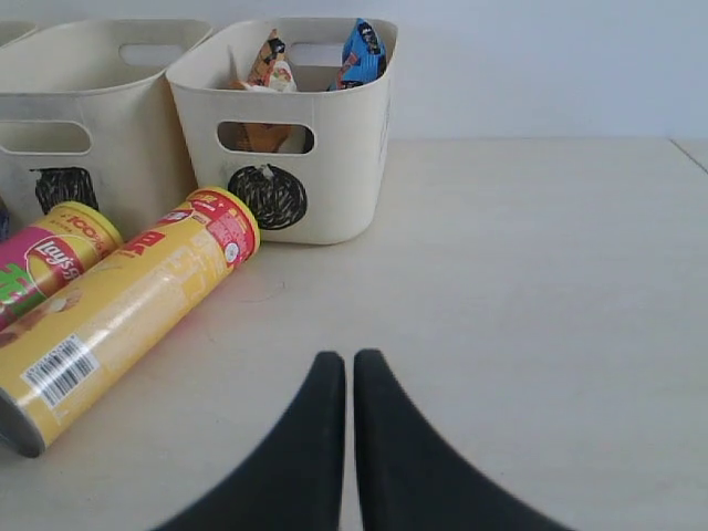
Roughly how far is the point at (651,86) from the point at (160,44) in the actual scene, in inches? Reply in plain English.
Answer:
22.1 inches or so.
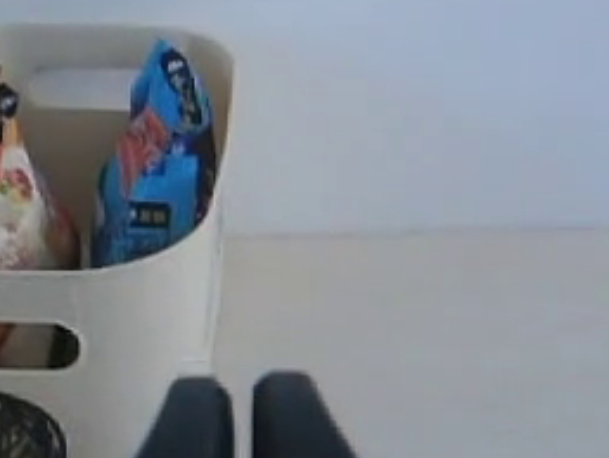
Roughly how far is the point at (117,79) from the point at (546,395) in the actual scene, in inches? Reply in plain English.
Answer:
11.7 inches or so.
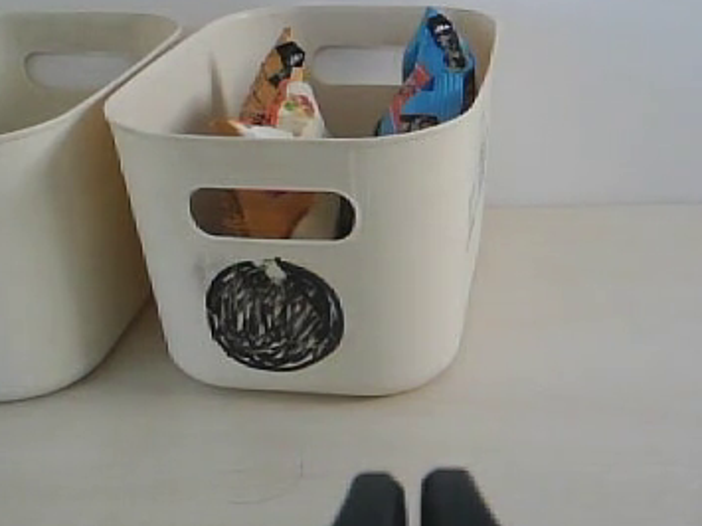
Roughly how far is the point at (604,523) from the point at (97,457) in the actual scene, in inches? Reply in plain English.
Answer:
9.3 inches or so.
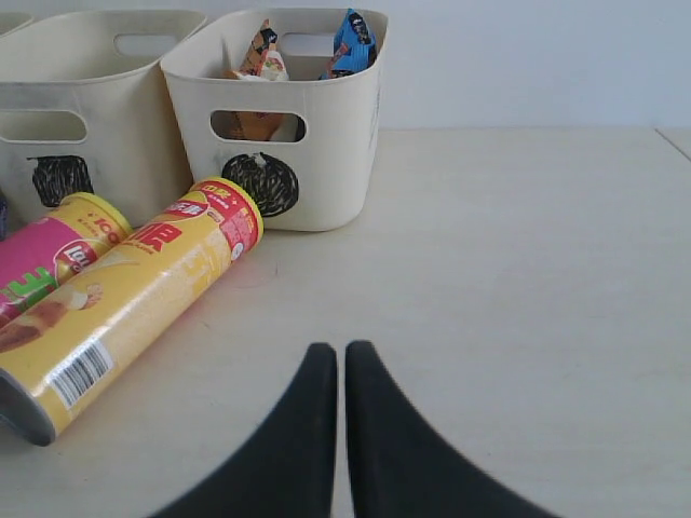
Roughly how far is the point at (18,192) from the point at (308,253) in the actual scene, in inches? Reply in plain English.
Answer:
10.2 inches or so.
